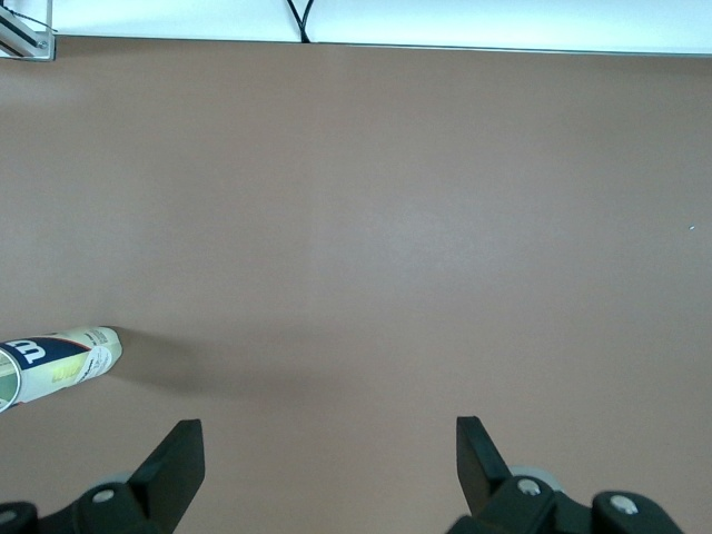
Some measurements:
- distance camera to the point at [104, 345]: 61 centimeters
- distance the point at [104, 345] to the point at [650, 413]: 82 centimeters
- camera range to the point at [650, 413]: 65 centimeters
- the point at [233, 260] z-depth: 65 centimeters
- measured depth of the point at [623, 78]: 66 centimeters
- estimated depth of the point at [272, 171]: 65 centimeters
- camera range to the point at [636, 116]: 65 centimeters
